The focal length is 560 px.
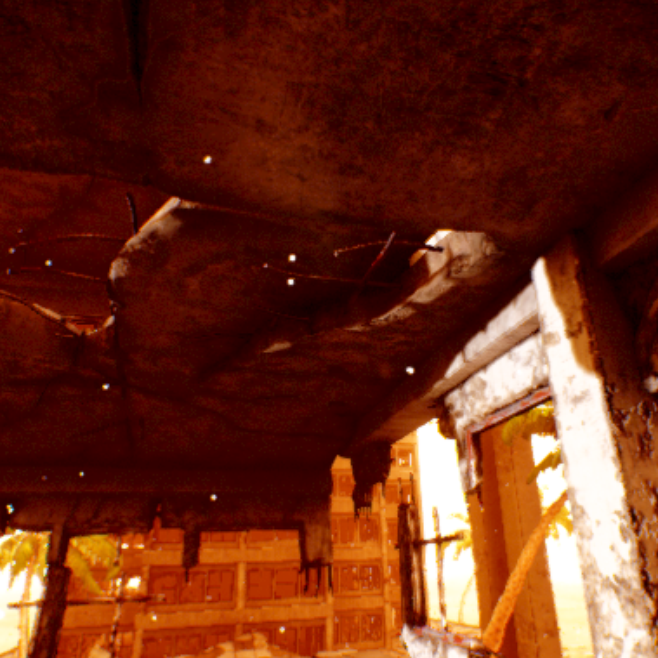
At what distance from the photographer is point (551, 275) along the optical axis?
9.84 feet

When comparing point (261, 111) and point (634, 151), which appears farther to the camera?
point (634, 151)

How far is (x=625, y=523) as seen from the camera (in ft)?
7.52

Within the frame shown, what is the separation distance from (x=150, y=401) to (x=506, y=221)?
13.5 feet

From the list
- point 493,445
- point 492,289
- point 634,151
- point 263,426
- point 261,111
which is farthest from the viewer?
point 493,445

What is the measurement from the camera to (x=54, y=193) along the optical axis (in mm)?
7147

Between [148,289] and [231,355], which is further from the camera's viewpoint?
[231,355]

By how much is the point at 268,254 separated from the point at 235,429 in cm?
297

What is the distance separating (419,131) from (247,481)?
6012 mm

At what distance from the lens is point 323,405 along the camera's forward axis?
5974 millimetres

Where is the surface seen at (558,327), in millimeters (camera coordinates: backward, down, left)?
(-2895, -7, -1238)

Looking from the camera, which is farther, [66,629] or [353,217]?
[66,629]

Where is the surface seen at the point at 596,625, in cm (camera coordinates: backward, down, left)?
(-241, 136, -123)

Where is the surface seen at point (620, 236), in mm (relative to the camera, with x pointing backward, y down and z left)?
(-2596, -444, -1417)

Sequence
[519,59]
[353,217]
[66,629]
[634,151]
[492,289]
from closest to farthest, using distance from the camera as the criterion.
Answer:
1. [519,59]
2. [634,151]
3. [353,217]
4. [492,289]
5. [66,629]

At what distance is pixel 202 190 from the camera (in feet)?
8.62

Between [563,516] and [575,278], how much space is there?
187 feet

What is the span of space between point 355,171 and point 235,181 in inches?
21.4

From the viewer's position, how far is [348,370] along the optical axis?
510 cm

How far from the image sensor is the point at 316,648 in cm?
3253

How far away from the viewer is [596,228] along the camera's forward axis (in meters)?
2.78

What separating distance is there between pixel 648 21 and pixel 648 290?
1.27 m

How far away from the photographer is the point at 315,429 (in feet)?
21.3
